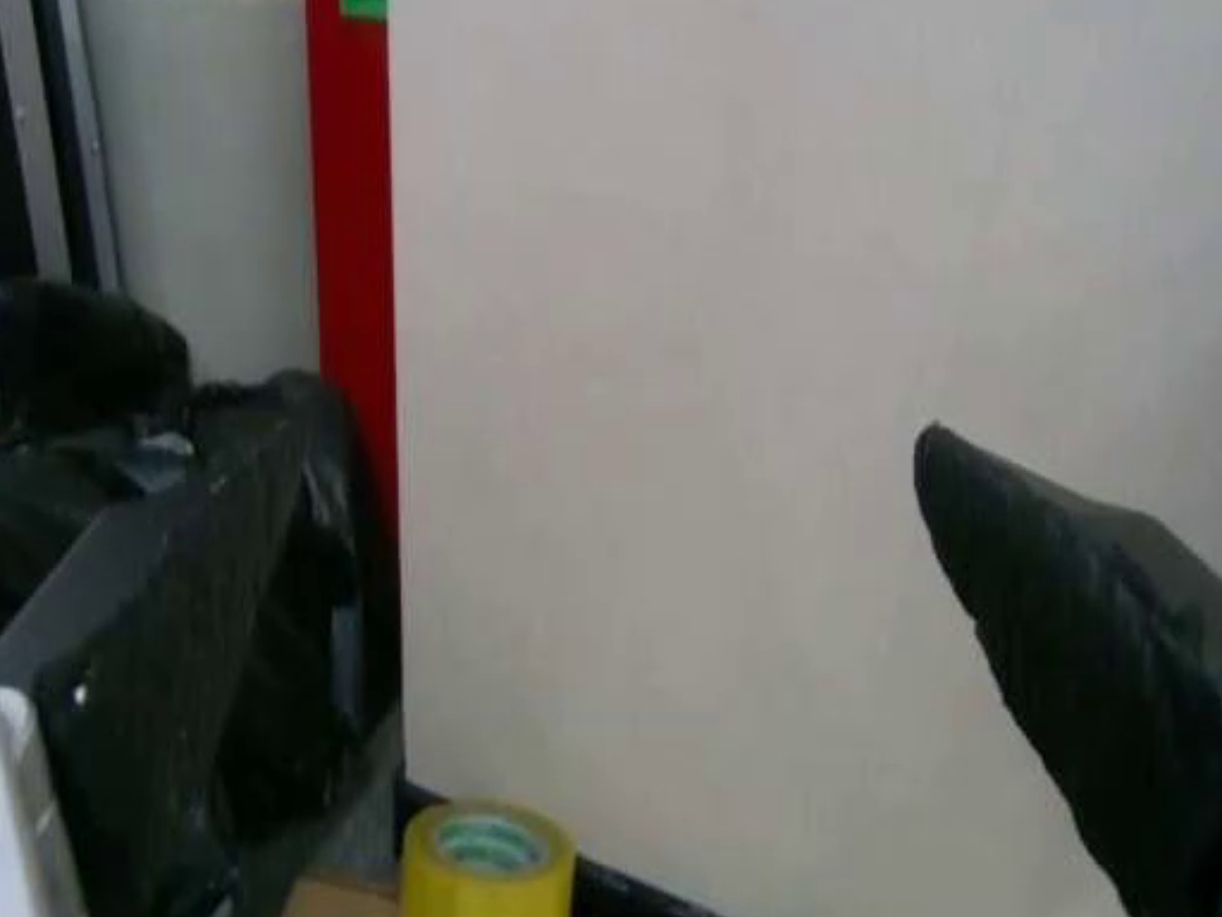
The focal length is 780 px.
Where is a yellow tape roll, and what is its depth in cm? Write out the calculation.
Location: (488, 868)
Endpoints: (402, 881), (571, 881)
Size in the image = 571 - 402 = 169 px
True size ≈ 11.3 cm
Depth = focal length × true size / size in the image = 780 × 11.3 / 169 = 52.2 cm
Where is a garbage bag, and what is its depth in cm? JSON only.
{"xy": [1161, 765], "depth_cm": 7.8}
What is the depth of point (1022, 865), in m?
0.458
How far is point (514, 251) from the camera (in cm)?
47.1
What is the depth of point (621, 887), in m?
0.576
